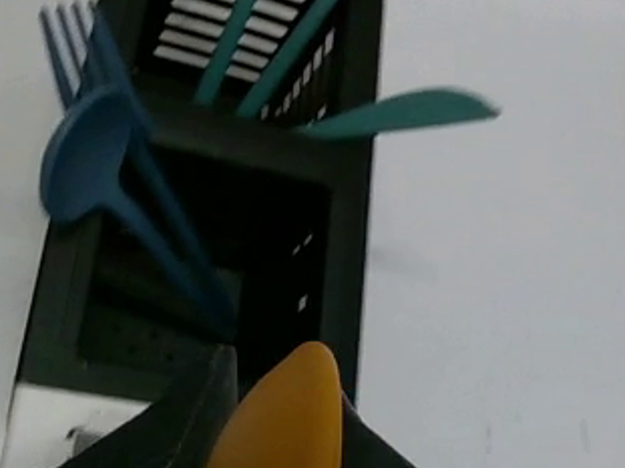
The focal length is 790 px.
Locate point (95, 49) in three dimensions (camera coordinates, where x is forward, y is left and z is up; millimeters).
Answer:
(224, 61, 52)

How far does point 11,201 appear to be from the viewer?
37.0 cm

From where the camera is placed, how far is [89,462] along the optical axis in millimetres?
89

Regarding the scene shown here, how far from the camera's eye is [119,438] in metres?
0.10

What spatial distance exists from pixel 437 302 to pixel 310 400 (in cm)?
34.5

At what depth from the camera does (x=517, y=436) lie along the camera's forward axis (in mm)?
424

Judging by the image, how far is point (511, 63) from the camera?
0.52 metres

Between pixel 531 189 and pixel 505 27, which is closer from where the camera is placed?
pixel 531 189

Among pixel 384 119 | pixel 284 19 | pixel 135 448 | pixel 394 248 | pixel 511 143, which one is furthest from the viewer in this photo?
pixel 511 143

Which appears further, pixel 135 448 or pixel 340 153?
pixel 340 153

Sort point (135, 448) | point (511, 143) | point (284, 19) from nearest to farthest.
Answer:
point (135, 448) → point (284, 19) → point (511, 143)

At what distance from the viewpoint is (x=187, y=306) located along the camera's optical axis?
35.6 cm

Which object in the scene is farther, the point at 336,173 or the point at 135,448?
the point at 336,173

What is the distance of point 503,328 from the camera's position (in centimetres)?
44.5

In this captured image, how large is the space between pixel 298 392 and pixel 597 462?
0.39 meters

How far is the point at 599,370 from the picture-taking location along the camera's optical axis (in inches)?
18.10

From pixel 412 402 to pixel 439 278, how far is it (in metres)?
0.07

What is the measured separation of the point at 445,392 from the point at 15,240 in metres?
0.23

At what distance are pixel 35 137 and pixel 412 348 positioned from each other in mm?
220

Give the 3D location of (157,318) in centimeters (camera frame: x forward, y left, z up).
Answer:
(35.0, 6.9, -3.8)

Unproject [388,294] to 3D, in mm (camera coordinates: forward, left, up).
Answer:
(425, -41, -33)

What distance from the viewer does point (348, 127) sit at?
280 millimetres

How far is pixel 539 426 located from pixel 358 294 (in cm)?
21.4
